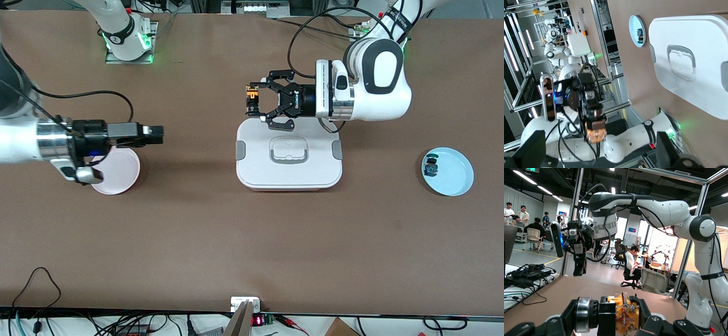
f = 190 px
**Question:** How far in front of the end effector tip, along its axis, is the switch at (595, 127)? Roughly is fine.
**Answer:** 16 centimetres.

**Question:** Is the switch at (595, 127) sitting left or right of the fingertips?
**Answer:** Left.

